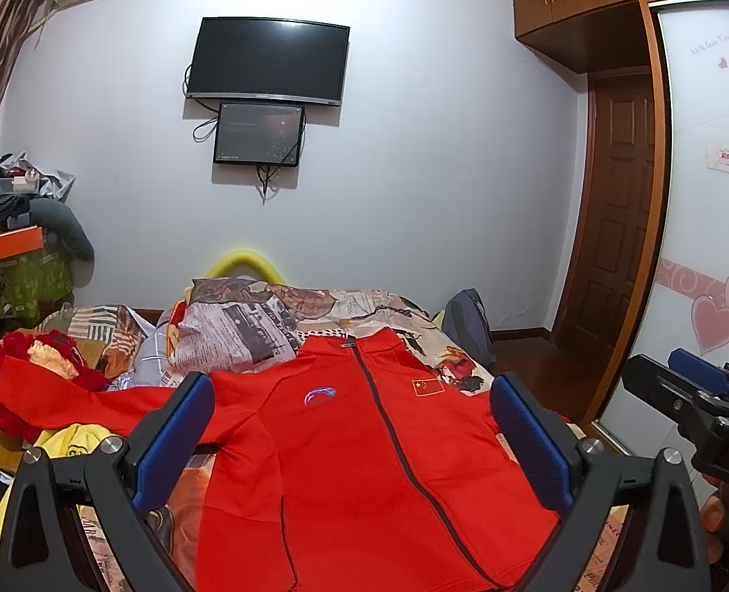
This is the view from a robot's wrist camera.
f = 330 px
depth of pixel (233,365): 62.9 cm
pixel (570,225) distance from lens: 196.5 cm
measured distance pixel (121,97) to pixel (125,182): 43.8 cm
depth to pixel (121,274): 132.2 cm
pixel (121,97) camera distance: 102.6 cm
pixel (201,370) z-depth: 59.2 cm
